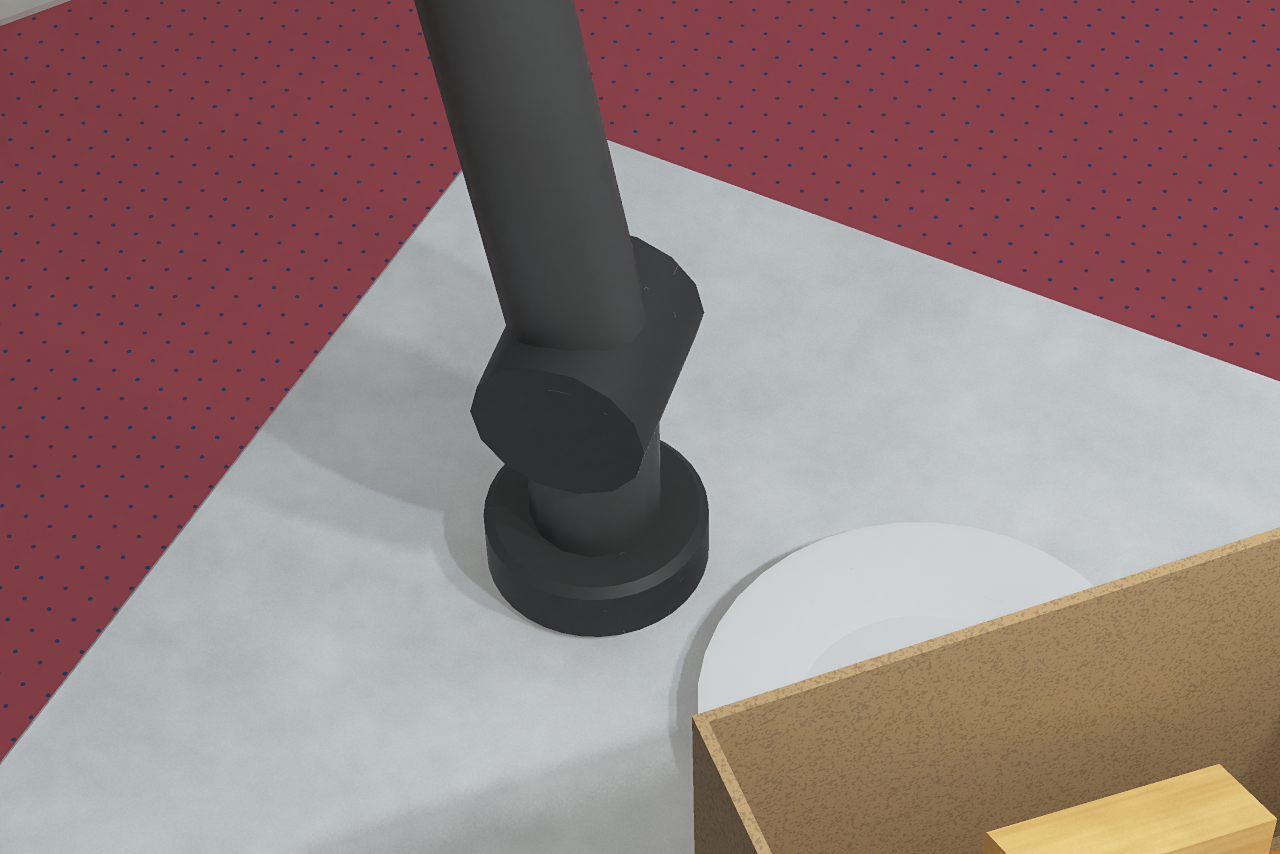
The range from the camera to the spot at pixel (794, 274) is 5.6 ft.
The range from the camera to the spot at pixel (490, 319) is 5.6 ft.
The range from the camera to the spot at pixel (597, 492) is 4.9 ft.
The range from the camera to the spot at pixel (699, 520) is 5.1 ft.
